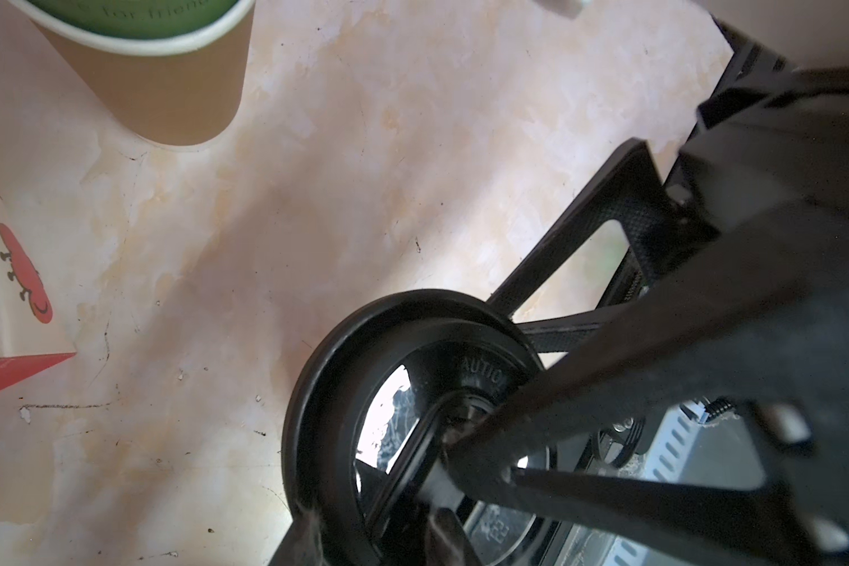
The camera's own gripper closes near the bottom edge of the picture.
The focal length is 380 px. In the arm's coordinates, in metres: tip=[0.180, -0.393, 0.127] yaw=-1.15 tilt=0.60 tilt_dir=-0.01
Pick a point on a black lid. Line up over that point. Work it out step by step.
Black lid: pixel (326, 419)
Going straight down, the gripper lands at: (366, 538)
Error right in the picture ≈ -0.010 m
Error up in the picture ≈ 0.027 m
Picture right, in the arm's axes = (cos(yaw), sin(yaw)) = (cos(-1.15), sin(-1.15)) = (0.408, -0.913)
Picture up, in the arm's axes = (-sin(yaw), cos(yaw)) = (0.913, 0.408)
Move = error right × picture right + error up × picture up = -0.010 × (0.408, -0.913) + 0.027 × (0.913, 0.408) = (0.021, 0.020) m
New position = tip + move = (0.180, -0.393) + (0.021, 0.020) = (0.201, -0.373) m
Length of the move = √(0.021² + 0.020²) = 0.029 m
Lined up before moving (within 0.02 m)? 0.029 ≥ 0.02, so no
